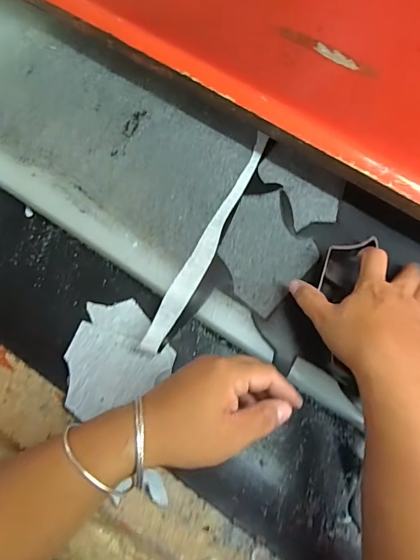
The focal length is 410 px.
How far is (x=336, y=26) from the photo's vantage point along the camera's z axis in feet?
1.071

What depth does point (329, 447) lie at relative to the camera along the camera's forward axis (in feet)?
1.449

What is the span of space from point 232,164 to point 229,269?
0.131 metres

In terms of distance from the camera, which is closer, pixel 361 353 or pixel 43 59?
pixel 361 353

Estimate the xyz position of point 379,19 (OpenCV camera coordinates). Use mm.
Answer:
(131, -202, 304)

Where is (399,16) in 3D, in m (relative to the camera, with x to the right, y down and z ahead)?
(0.142, -0.197, 0.294)

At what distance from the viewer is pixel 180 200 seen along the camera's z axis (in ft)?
1.545

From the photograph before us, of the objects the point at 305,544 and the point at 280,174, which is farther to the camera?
the point at 280,174

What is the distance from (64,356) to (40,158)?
230 millimetres

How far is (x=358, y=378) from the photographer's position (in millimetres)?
340

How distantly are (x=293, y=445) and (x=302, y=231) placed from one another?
228mm

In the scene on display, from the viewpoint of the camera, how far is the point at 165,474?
40.4cm

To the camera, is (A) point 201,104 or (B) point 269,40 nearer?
(B) point 269,40

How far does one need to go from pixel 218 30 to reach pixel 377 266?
0.902 ft

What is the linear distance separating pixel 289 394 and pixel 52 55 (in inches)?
19.41

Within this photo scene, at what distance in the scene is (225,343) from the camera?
0.464 metres

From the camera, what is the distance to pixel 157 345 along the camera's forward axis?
16.87 inches

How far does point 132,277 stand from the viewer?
1.526ft

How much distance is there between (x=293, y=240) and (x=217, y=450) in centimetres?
25.0

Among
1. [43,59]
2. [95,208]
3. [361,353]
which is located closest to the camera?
[361,353]

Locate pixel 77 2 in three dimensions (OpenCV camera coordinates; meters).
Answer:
(-0.151, -0.317, 0.444)

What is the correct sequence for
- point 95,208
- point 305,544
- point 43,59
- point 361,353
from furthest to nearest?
point 43,59 → point 95,208 → point 305,544 → point 361,353

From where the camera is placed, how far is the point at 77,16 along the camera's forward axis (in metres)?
0.456
